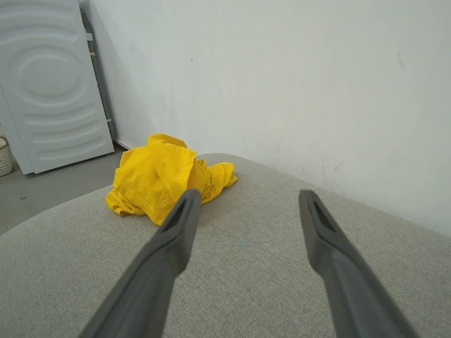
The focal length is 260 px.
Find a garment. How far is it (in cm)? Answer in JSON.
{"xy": [160, 170], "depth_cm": 37.2}
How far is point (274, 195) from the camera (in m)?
0.440
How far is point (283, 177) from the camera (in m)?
0.529
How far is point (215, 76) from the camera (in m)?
0.802
